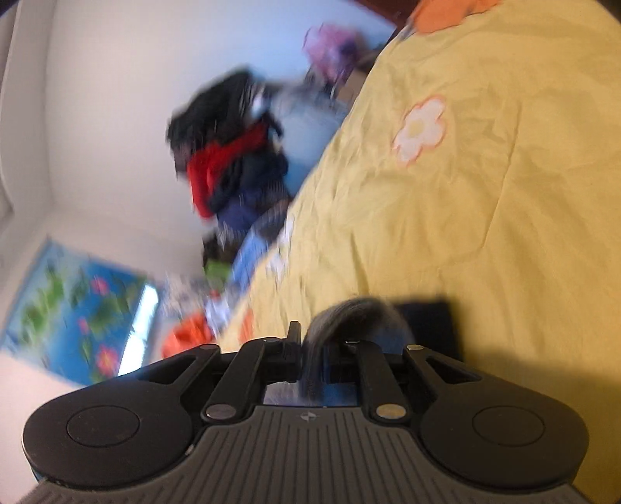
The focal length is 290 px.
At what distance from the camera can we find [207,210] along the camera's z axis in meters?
1.704

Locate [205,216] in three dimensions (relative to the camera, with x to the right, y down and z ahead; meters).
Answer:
(-0.678, -0.285, 1.839)

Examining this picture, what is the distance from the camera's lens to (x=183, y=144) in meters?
1.548

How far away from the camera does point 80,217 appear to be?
2437 millimetres

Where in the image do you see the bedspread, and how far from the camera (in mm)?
(484, 193), 129 mm

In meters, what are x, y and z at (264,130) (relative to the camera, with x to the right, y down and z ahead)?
(-0.245, -0.745, 1.545)

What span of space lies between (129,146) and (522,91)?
2652 millimetres

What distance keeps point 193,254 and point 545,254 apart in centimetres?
307.6

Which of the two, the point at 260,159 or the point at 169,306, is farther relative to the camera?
the point at 169,306

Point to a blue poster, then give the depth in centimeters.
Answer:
(70, 310), 188.4 centimeters

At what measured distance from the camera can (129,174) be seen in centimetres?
220.6

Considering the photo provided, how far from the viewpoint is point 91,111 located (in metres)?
1.686

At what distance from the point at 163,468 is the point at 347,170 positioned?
0.998 feet

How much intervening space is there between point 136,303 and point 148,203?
96.6cm

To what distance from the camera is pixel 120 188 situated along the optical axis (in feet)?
7.564

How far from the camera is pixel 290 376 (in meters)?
0.092

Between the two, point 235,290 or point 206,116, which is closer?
point 235,290

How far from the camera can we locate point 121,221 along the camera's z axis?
2618 millimetres
